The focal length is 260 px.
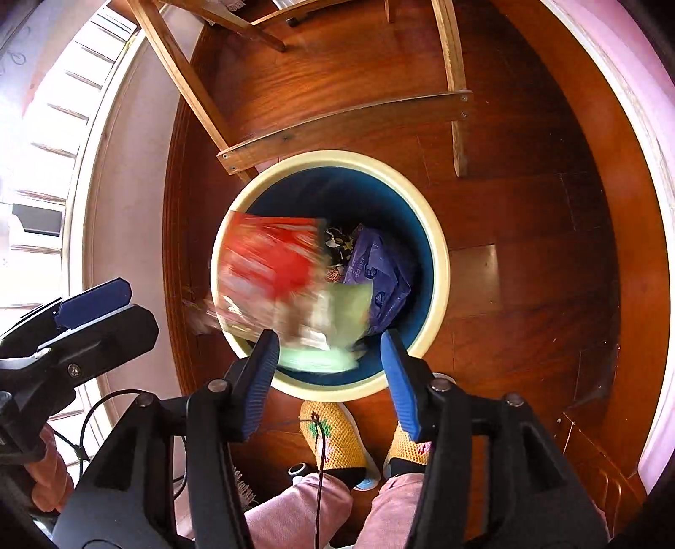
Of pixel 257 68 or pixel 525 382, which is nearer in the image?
pixel 525 382

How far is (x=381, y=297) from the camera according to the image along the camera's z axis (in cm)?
35.4

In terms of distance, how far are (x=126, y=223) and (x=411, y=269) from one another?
568 millimetres

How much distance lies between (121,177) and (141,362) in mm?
409

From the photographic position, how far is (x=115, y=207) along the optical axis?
1.320 feet

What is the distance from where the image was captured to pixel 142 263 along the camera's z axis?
1.542ft

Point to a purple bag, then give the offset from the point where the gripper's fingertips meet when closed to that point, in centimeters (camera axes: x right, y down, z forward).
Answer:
(380,279), offset (6.7, -1.6, 22.1)

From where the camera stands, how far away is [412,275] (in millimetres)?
344

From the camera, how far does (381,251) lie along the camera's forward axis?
35.0 cm

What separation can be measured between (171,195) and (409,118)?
58.2cm

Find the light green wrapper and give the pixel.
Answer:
(338,321)

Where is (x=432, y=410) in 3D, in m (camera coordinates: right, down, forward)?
(0.032, 0.046, 0.068)

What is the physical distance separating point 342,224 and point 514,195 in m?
0.336

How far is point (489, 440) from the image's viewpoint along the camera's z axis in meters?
0.058

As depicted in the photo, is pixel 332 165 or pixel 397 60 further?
pixel 397 60

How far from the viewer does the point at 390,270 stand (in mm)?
346

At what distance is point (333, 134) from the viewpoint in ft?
1.117

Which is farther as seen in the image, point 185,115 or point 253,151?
point 185,115

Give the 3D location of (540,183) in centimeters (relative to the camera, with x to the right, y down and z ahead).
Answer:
(40.9, -15.8, 36.5)
